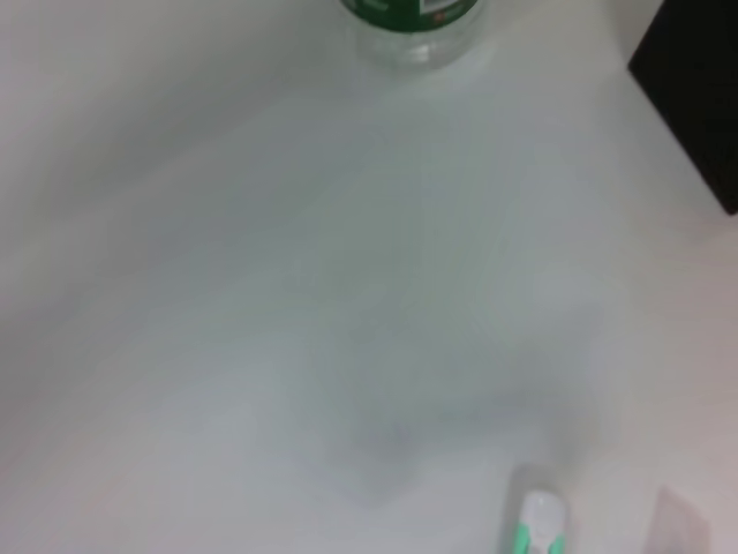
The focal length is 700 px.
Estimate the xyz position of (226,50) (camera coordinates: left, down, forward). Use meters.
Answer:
(0.061, -0.092, 0.284)

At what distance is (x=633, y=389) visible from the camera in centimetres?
24.6

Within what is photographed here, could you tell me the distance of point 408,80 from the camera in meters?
0.277

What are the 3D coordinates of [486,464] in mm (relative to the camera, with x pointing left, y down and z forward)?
(-38, 64, 243)

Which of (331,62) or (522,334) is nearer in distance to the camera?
(522,334)

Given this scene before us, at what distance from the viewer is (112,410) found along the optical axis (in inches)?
10.00

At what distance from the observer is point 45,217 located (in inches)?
10.70

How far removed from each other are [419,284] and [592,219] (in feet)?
0.226

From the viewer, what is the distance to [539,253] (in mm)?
259

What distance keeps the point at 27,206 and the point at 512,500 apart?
21.2cm

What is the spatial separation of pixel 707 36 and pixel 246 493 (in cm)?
21.3

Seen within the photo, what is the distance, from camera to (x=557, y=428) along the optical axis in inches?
9.63

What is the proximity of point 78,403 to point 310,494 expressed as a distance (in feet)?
0.298

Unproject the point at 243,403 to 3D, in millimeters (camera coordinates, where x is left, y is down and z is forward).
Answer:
(48, 45, 252)

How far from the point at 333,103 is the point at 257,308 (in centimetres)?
8.7

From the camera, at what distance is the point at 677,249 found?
0.257 meters

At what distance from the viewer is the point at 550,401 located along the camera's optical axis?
24.7 centimetres

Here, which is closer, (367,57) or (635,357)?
(635,357)

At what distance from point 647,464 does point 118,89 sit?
0.801ft

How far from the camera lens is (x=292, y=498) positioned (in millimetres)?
244

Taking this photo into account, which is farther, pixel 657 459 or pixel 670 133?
pixel 670 133
